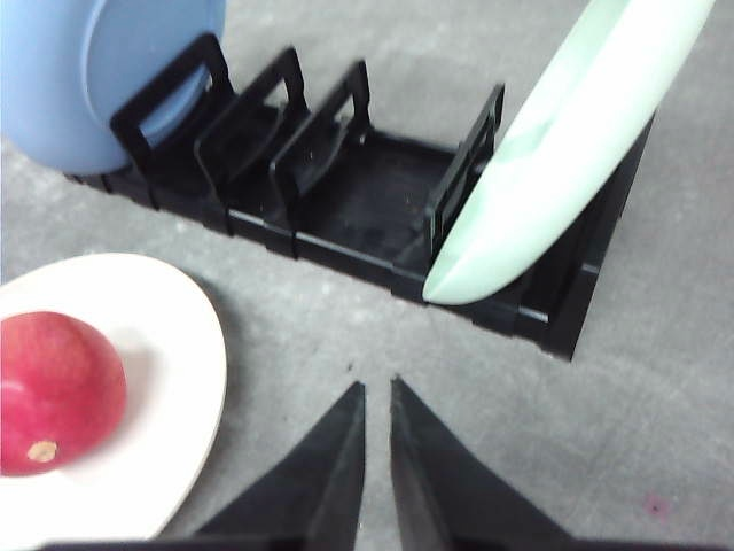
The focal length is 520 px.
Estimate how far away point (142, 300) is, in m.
0.331
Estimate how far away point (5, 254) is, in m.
0.380
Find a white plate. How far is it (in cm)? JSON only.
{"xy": [123, 490], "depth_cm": 26.5}
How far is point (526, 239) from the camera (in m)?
0.176
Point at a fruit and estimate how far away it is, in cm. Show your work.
Location: (62, 375)
Endpoints: (63, 315), (63, 464)
Size in pixels = 464 - 315 = 149 px
Actual size ≈ 7.1 cm
Depth = focal length * actual size / size in pixels = 520 * 7.1 / 149 = 24.8 cm
